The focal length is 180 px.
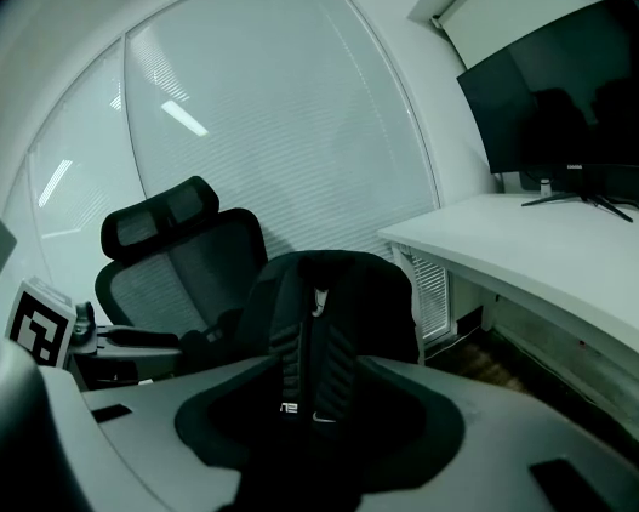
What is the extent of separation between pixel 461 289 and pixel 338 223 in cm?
81.3

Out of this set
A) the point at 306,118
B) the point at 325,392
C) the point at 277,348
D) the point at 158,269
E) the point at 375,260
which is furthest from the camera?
the point at 306,118

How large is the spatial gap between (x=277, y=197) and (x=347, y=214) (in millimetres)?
284

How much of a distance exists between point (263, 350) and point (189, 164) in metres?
0.75

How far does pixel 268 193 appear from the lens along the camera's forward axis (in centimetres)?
67.1

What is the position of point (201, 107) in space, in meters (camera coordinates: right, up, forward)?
(-0.471, 0.611, 0.552)

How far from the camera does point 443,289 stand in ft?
2.95

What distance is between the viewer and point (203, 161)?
23.92 inches

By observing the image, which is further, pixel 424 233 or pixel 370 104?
pixel 370 104

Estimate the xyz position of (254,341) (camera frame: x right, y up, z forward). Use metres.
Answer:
(-0.117, -0.153, 0.298)

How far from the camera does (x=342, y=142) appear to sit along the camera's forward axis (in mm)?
662

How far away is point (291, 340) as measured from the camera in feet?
0.92

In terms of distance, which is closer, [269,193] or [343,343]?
[343,343]

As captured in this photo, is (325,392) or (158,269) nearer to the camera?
(325,392)

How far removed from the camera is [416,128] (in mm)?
673

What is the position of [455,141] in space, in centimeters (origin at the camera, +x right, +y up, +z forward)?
(64.8, 55.3, 68.6)

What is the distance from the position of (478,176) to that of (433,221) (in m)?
0.52

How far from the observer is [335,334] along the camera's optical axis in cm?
26.3

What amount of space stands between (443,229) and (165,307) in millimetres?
895

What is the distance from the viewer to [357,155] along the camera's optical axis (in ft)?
2.23

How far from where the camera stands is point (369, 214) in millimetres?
733

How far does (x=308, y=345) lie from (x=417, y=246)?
37.7 cm

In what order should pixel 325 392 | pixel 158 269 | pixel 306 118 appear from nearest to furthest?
pixel 325 392
pixel 158 269
pixel 306 118
